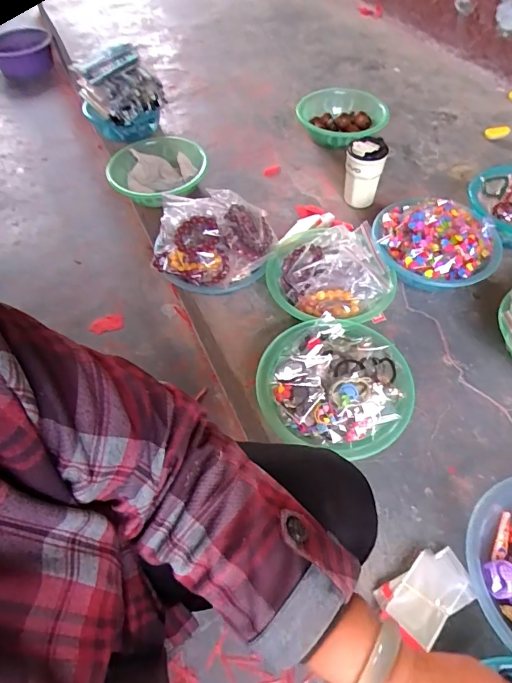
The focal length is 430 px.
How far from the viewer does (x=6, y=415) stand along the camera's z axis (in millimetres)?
209

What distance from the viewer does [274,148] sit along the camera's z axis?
3.828 ft

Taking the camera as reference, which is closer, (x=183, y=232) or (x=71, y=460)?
(x=71, y=460)

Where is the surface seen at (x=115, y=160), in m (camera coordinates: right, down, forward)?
(-0.364, -0.470, 1.116)

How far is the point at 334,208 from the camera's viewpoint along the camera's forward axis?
1042mm

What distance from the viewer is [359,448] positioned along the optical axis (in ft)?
2.06

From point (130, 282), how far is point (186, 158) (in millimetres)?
353

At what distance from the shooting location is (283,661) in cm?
28.9

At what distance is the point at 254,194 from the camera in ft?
3.46

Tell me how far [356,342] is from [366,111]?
79.6cm

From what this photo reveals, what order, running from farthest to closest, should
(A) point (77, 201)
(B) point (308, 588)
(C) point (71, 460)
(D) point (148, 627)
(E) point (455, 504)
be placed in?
(A) point (77, 201) > (E) point (455, 504) > (D) point (148, 627) > (B) point (308, 588) > (C) point (71, 460)

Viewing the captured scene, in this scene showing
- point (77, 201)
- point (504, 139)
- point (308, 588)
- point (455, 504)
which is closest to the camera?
point (308, 588)

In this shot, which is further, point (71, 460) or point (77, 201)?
point (77, 201)

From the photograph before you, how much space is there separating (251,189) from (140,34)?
4.467 feet

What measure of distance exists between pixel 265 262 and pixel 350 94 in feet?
2.13

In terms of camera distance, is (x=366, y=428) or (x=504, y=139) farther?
(x=504, y=139)

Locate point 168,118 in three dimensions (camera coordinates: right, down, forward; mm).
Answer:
(-283, -720, 1392)

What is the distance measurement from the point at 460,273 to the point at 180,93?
1.20m

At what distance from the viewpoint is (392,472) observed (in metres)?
0.67

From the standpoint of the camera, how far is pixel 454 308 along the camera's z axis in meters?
0.84

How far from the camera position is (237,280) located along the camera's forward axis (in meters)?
0.83

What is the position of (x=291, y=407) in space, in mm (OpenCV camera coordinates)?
(55, 102, 665)

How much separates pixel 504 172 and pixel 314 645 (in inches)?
39.78
